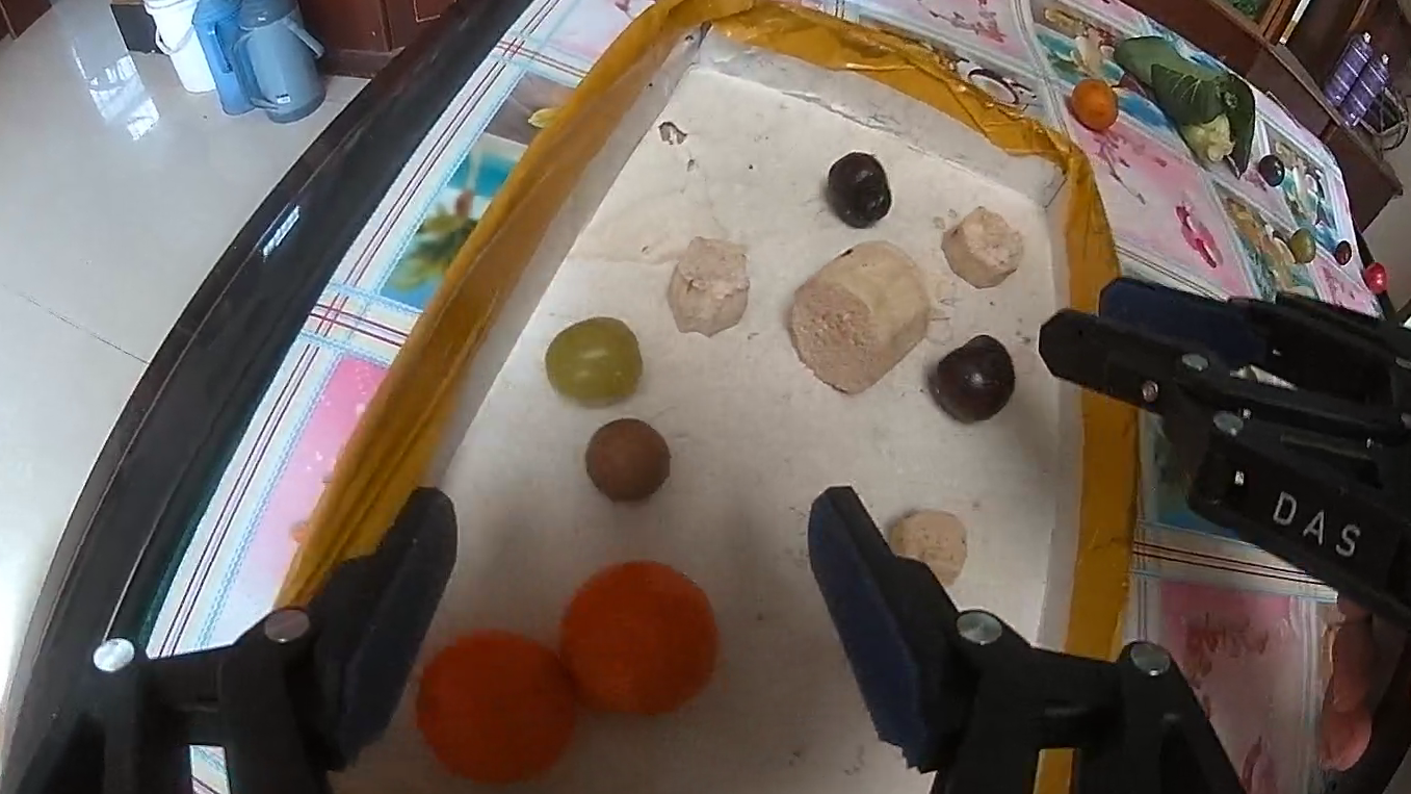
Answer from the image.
Could you tell me whether the brown round fruit located at (627, 459) would fit into a gap 40 mm wide?
yep

How about the green grape located at (594, 357), does it exceed 10 mm across?
yep

Who's farther from the camera here, the shallow tray located at (1093, 258) or the brown round fruit located at (627, 459)?
the shallow tray

